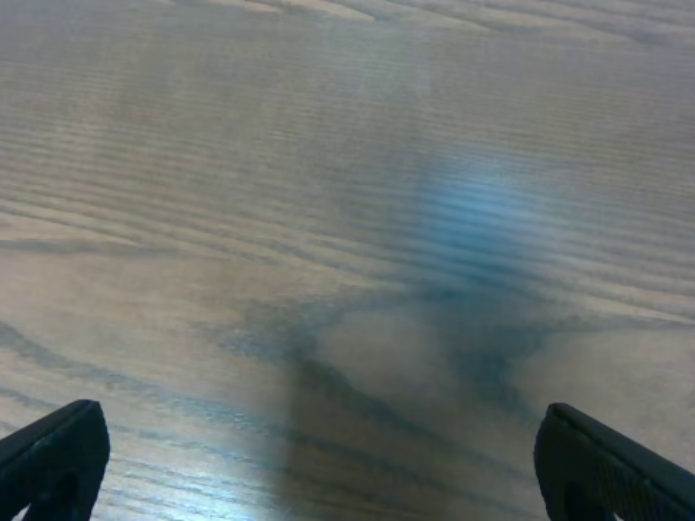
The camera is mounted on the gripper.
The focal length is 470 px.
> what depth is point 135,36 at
Roughly 29.5 centimeters from the viewpoint.
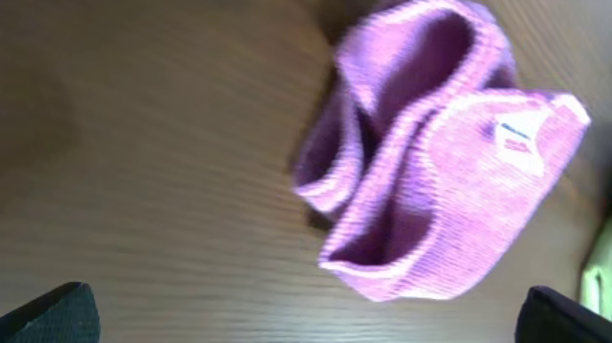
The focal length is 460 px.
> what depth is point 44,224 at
Roughly 12.5 centimeters from the viewpoint.
